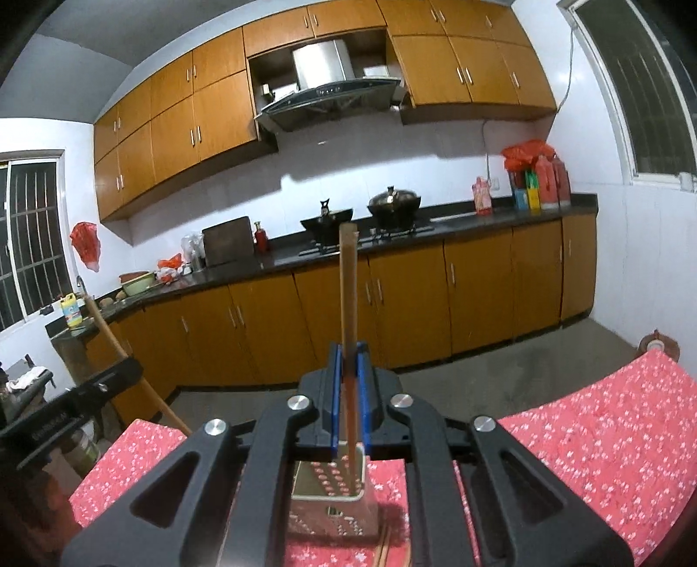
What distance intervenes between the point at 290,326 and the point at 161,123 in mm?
1649

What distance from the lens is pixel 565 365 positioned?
1.037 metres

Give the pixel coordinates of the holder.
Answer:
(331, 483)

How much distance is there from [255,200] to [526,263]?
1.780 metres

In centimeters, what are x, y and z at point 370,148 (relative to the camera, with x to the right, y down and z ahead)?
(15.6, -90.5, 162.6)

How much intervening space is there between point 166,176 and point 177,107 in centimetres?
49.3

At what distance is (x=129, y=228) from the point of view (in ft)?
6.053

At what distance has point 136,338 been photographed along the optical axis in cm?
129.0

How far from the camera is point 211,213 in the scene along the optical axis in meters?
1.791

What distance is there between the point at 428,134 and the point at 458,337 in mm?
1332

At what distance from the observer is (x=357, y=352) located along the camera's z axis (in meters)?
0.112

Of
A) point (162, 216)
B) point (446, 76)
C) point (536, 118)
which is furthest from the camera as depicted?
point (162, 216)

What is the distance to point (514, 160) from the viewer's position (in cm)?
144.9

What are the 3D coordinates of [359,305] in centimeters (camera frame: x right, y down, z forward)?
(6.0, 10.4, 132.9)

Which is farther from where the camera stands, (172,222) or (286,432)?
(172,222)

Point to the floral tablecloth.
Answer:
(610, 435)

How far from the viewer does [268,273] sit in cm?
130.1

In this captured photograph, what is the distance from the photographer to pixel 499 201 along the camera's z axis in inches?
64.50

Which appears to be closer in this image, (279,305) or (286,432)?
(286,432)
